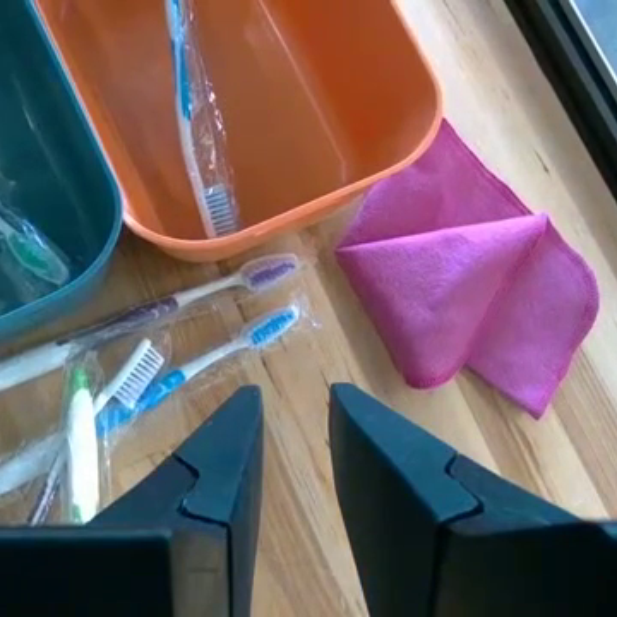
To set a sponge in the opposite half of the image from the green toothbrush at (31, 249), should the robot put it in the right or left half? right
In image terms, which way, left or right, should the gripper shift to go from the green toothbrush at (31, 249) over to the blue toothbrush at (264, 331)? right
